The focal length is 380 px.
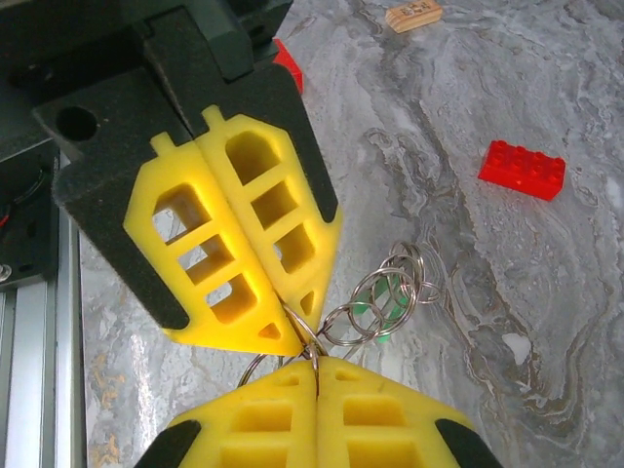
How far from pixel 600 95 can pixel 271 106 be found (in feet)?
1.488

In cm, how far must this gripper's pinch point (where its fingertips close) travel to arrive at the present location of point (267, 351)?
1.4

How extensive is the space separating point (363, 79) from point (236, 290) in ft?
1.200

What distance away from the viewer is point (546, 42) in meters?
0.436

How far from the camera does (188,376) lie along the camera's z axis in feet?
0.841

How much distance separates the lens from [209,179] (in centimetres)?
7.7

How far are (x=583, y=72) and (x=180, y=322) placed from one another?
1.642 ft

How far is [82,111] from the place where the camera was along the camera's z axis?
66 mm

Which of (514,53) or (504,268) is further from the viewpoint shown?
(514,53)

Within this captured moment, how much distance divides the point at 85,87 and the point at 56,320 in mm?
270

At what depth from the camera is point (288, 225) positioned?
8.9 cm

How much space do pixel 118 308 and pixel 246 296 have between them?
231 mm

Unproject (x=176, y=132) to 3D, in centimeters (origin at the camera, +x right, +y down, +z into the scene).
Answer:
(-2.6, -2.0, 7.2)

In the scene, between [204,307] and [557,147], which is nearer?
[204,307]

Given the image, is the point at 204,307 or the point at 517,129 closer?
the point at 204,307

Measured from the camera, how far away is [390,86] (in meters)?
0.399

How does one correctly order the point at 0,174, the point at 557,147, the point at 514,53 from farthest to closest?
the point at 514,53
the point at 557,147
the point at 0,174

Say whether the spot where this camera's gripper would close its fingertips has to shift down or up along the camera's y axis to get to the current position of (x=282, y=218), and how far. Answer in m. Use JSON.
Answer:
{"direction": "up", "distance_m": 0.039}

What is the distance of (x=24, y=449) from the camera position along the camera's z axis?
0.236 meters

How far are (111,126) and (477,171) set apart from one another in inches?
13.16

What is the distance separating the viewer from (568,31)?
447 millimetres

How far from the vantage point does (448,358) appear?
0.860ft

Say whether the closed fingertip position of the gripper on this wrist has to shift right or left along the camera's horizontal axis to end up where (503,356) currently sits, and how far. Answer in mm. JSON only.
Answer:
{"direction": "right", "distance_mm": 131}

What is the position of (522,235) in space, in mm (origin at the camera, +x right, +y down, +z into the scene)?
(171, 1, 310)

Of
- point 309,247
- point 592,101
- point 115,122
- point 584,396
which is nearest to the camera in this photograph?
point 115,122

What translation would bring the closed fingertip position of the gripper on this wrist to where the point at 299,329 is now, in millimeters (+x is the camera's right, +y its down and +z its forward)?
(-5, -11, 4)

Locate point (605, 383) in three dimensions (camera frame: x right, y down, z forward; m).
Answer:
(0.197, 0.100, 0.254)
